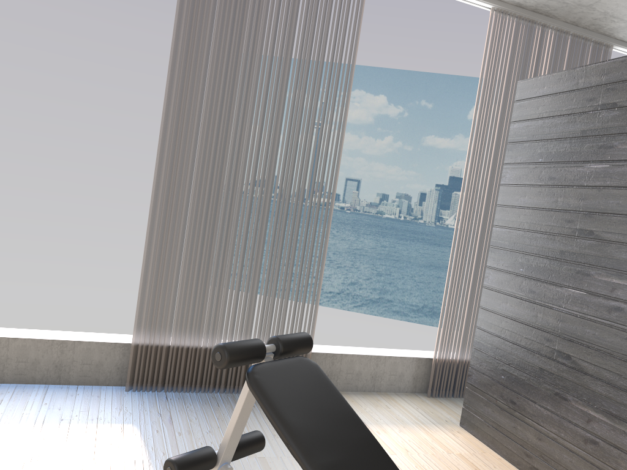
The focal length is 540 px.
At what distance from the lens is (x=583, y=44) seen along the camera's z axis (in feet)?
13.0

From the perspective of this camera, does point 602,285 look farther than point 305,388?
Yes

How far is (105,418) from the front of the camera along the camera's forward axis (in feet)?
9.05

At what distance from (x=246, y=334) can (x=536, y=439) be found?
173 centimetres

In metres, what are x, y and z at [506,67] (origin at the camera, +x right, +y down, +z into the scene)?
(1.33, -1.17, 3.76)

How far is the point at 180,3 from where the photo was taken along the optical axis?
9.93 feet

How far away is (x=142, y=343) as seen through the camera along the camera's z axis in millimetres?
3154

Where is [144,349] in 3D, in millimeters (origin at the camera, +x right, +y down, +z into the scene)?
(-980, 665, 3143)

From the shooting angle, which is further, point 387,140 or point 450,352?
point 387,140

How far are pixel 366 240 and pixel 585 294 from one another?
3007 cm

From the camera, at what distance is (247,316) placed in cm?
333

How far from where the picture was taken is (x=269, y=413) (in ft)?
5.36

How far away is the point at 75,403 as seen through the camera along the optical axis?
287 centimetres

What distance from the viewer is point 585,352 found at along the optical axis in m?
2.58

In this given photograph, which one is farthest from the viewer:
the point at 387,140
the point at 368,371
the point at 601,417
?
the point at 387,140

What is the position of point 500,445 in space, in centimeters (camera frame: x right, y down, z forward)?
(104, 118, 303)

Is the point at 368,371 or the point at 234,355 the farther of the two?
the point at 368,371

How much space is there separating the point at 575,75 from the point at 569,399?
1652 millimetres

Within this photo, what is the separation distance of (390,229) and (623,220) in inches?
1184

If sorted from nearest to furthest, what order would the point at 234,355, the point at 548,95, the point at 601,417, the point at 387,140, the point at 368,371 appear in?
the point at 234,355 < the point at 601,417 < the point at 548,95 < the point at 368,371 < the point at 387,140

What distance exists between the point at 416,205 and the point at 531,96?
29315 millimetres

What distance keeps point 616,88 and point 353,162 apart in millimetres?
30269

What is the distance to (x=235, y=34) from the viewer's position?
124 inches
